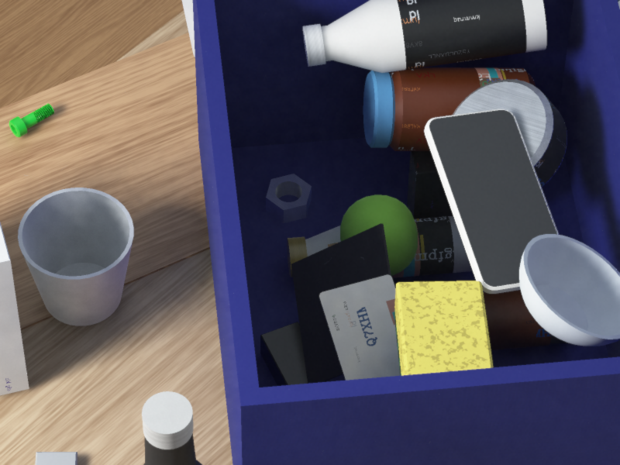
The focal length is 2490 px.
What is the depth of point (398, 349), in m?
1.683
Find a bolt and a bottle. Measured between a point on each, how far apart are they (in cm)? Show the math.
Bolt: pixel (29, 120), depth ≈ 198.1 cm
Bottle: pixel (427, 33), depth ≈ 181.2 cm
Gap across the image ≈ 31.3 cm
Depth gap = 198.1 - 181.2 = 16.9 cm
Distance = √(gap across the image² + depth gap²) = √(31.3² + 16.9²) = 35.6 cm
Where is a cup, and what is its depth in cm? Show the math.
Pixel: (77, 249)
Opposite edges: (58, 319), (85, 187)
Size in the image = √((85 - 58)² + (319 - 187)²) = 135 px
Actual size ≈ 10.1 cm
Distance = focal length × actual size / size in the image = 2490 × 10.1 / 135 = 186.3 cm
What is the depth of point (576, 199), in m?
1.935
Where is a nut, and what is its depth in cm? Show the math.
Pixel: (288, 188)
Opposite edges: (288, 175), (288, 222)
Size in the image = 222 - 175 = 47 px
Actual size ≈ 3.7 cm
Distance = focal length × actual size / size in the image = 2490 × 3.7 / 47 = 196.0 cm
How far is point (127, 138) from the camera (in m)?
1.985
